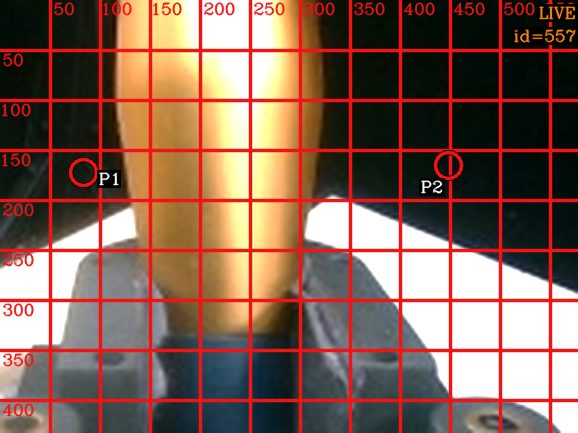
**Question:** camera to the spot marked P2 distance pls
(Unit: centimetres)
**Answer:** 89.0

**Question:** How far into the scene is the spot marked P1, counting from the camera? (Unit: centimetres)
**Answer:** 139.3

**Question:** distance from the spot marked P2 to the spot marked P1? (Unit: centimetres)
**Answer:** 74.6

